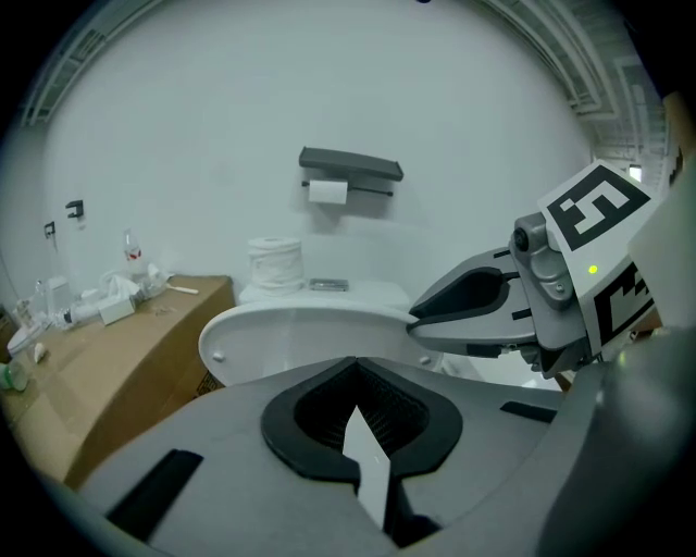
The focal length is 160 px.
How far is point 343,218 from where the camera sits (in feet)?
1.687

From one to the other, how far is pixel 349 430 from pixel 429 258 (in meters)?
0.608

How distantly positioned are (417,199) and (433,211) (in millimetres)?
79

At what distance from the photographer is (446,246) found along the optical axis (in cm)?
59.2

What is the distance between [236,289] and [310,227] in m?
0.364

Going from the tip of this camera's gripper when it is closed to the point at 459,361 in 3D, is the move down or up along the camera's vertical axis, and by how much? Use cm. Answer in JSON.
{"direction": "down", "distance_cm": 25.5}

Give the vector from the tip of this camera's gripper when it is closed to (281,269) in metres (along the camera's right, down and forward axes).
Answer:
(-0.137, -0.068, 0.175)

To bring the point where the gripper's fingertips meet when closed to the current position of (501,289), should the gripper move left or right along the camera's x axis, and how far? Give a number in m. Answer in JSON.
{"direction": "right", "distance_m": 0.105}

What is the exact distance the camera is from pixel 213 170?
38.5 cm

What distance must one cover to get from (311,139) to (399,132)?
0.277 m

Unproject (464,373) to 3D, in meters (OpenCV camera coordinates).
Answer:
(0.394, 0.338, 0.459)

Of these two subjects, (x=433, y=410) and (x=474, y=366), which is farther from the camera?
(x=474, y=366)

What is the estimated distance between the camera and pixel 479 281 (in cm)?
13.2

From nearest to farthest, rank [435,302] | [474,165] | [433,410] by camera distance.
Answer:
1. [433,410]
2. [435,302]
3. [474,165]

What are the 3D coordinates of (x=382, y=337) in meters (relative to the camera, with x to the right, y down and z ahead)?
(0.030, 0.060, 0.156)

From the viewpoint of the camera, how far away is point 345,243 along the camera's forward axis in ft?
1.787

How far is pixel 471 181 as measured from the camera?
0.496 m

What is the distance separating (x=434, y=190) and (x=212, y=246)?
807 mm

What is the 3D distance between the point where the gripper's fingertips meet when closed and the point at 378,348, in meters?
0.059

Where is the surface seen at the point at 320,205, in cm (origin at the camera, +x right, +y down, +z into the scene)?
(-10.0, -22.8, 48.9)

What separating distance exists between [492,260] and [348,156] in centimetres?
45.5

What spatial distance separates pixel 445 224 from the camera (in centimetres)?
56.0

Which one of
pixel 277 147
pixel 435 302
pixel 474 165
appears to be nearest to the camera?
pixel 435 302

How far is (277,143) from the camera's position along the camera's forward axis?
1.284 ft

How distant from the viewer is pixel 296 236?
515mm

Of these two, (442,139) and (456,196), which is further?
(456,196)
